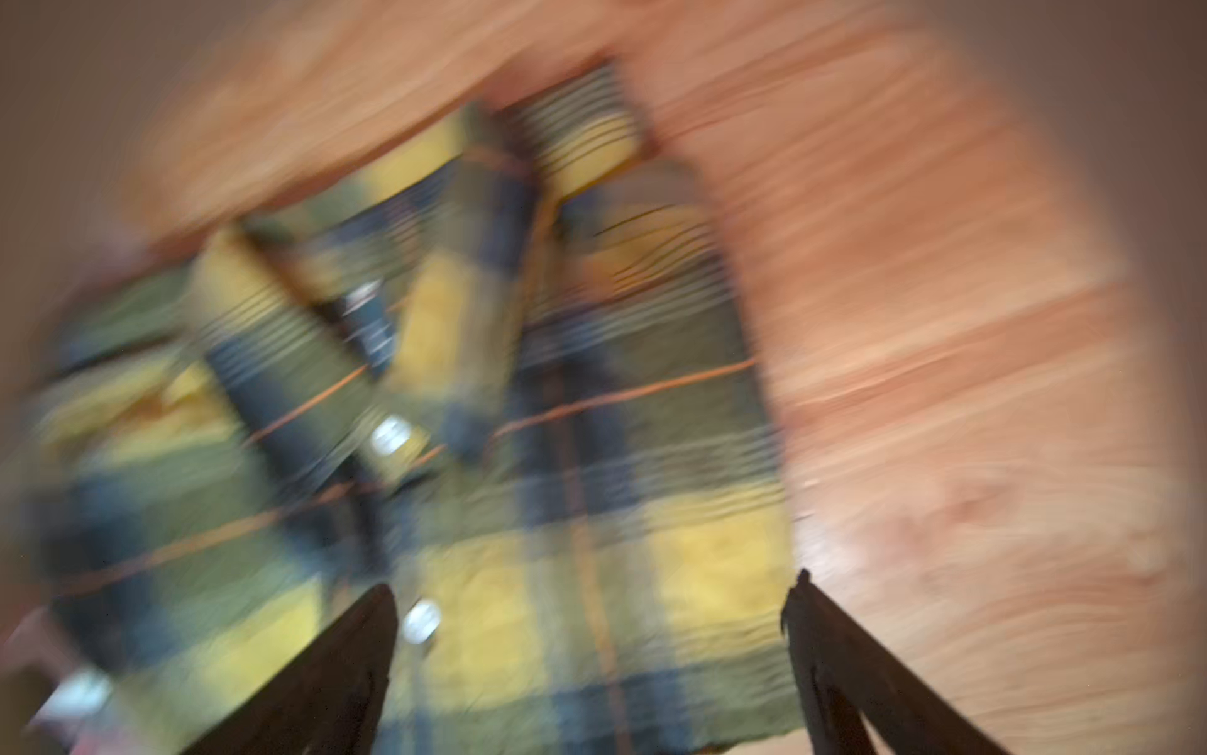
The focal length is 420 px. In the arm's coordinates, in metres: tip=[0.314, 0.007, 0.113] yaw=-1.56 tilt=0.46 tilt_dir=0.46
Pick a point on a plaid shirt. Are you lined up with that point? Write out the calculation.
Plaid shirt: pixel (434, 391)
Where the gripper would land: (635, 496)
Error right in the image ≈ -0.083 m
Error up in the image ≈ 0.038 m
Image right, in the arm's axes = (cos(yaw), sin(yaw)) = (cos(-1.56), sin(-1.56)) = (0.011, -1.000)
Image up, in the arm's axes = (-sin(yaw), cos(yaw)) = (1.000, 0.011)
Move = error right × image right + error up × image up = -0.083 × (0.011, -1.000) + 0.038 × (1.000, 0.011) = (0.037, 0.083) m
Target = tip + move = (0.314, 0.007) + (0.037, 0.083) = (0.351, 0.090) m
Length of the move = √(0.037² + 0.083²) = 0.091 m
Lined up (within 0.02 m)? 0.091 ≥ 0.02, so no
